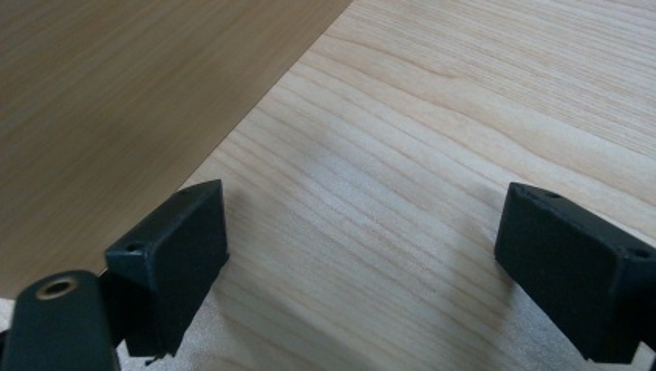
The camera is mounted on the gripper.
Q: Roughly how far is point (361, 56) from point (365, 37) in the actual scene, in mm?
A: 12 mm
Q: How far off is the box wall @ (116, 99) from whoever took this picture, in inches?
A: 3.1 in
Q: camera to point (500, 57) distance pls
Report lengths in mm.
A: 140 mm
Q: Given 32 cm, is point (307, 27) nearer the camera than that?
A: Yes
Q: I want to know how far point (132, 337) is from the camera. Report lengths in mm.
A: 64 mm
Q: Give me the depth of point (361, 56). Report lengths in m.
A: 0.141 m
